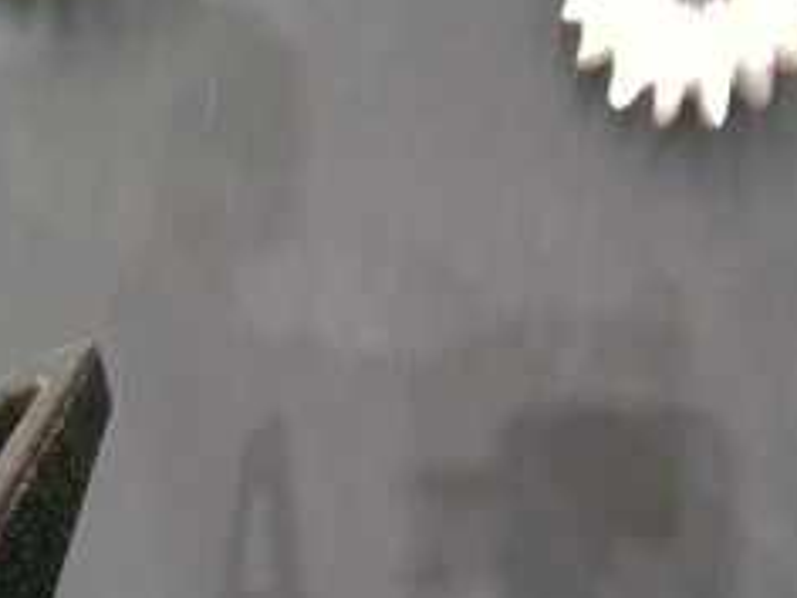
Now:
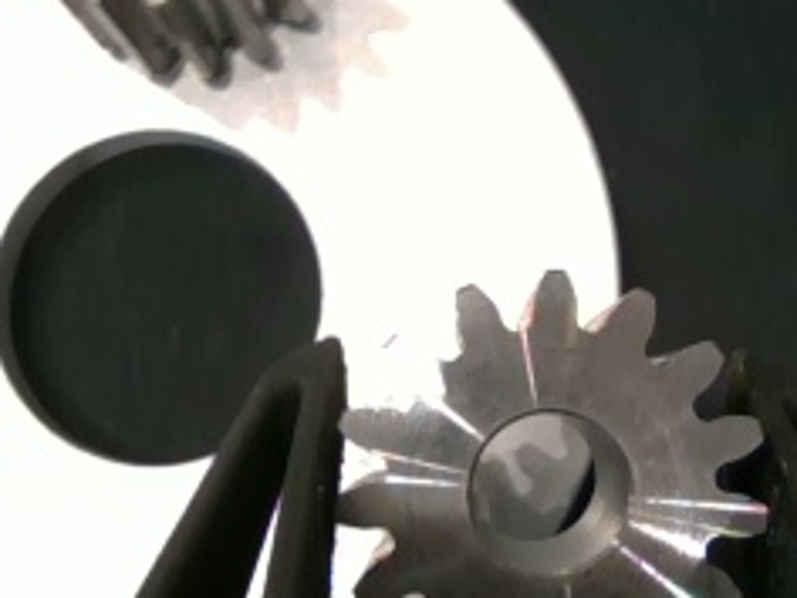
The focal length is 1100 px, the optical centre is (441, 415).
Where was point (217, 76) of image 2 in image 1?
out of view
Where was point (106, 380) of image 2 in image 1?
out of view
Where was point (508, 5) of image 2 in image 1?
out of view
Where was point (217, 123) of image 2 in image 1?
out of view
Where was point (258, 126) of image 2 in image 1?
out of view
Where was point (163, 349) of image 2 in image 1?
out of view
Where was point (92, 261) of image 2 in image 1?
out of view
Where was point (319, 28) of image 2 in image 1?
out of view
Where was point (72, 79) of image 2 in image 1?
out of view
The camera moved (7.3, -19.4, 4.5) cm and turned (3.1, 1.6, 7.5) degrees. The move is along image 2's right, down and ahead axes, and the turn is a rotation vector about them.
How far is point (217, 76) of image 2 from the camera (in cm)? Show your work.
Same point in image 1: out of view, so can't triangulate
Depth by eye ≈ 16.5 cm
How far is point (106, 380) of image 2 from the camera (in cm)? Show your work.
Same point in image 1: out of view, so can't triangulate
Depth by eye ≈ 17.1 cm
